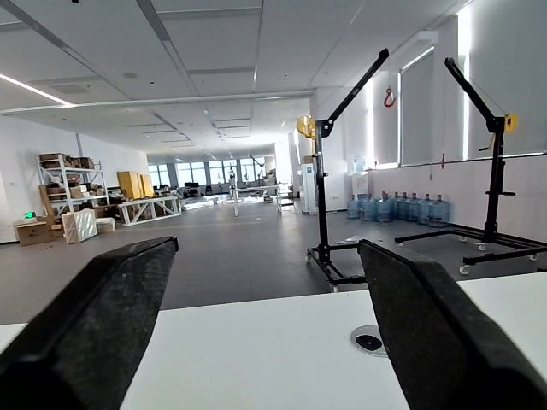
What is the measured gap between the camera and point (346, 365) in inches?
10.75

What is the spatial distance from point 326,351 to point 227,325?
0.14m

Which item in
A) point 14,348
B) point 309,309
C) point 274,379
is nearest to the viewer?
point 14,348

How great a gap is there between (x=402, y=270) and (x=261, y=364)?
26.2cm

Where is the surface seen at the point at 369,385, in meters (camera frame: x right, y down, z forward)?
(0.090, 0.153, 0.245)

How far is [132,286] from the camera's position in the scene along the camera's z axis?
6.9cm

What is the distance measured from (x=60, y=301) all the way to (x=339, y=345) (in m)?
0.30

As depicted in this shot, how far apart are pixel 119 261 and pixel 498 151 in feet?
6.88

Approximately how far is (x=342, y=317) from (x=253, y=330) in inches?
4.83

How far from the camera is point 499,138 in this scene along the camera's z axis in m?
1.54

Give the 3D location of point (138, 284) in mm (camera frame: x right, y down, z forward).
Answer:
(-37, 17, 71)

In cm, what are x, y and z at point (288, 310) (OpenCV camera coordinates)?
(2.1, 13.0, 38.5)

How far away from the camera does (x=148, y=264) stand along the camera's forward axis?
7.6cm

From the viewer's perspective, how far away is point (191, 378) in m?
0.27

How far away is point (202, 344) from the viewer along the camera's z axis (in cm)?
32.6

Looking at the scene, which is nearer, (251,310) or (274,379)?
(274,379)

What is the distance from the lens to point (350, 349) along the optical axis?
0.29 meters

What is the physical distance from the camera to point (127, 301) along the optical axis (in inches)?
2.64

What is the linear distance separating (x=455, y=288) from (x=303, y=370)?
0.832 feet

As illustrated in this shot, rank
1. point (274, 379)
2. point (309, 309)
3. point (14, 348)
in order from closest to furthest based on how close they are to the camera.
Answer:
point (14, 348) → point (274, 379) → point (309, 309)

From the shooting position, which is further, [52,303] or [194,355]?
[194,355]

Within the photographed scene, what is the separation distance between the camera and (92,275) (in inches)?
2.44

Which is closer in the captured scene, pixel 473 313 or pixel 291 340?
pixel 473 313
